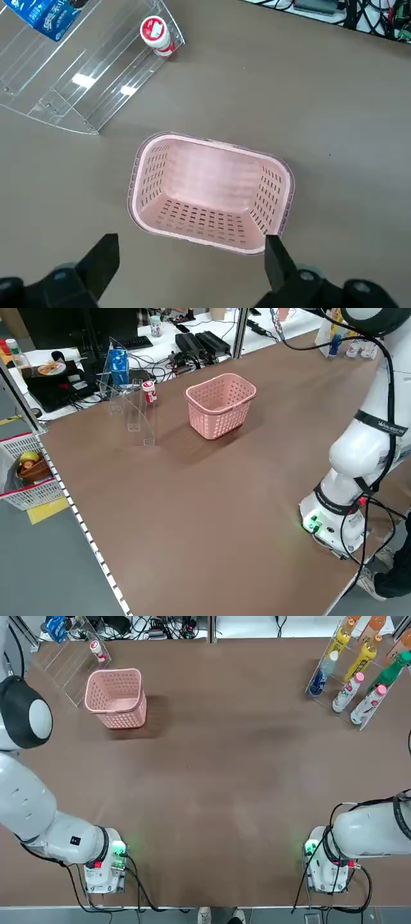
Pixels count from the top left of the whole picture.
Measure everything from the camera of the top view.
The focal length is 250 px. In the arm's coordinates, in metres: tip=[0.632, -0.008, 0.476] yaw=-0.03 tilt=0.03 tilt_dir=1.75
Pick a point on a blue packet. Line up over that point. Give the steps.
Blue packet: at (45, 13)
Where the gripper would land: (208, 159)
Gap right in the picture ≈ -0.230 m
Gap up in the picture ≈ 0.239 m
Picture right, in the arm's axes = (cos(yaw), sin(yaw)) = (cos(-0.03), sin(-0.03)) = (1.000, -0.030)
Picture up, in the arm's axes = (-sin(yaw), cos(yaw)) = (0.030, 1.000)
Move = gap right × picture right + gap up × picture up = -0.230 × (1.000, -0.030) + 0.239 × (0.030, 1.000) = (-0.223, 0.246) m
New position = tip + move = (0.632, -0.008) + (-0.223, 0.246) = (0.409, 0.238) m
Distance to move = √((-0.223)² + 0.246²) = 0.332 m
Already lined up (within 0.02 m)? 0.332 ≥ 0.02, so no
